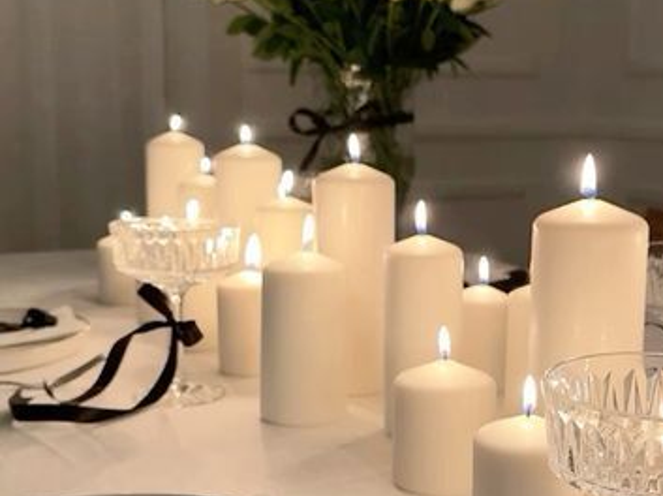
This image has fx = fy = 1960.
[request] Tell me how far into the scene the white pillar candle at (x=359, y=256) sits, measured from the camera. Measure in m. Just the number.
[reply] 1.2
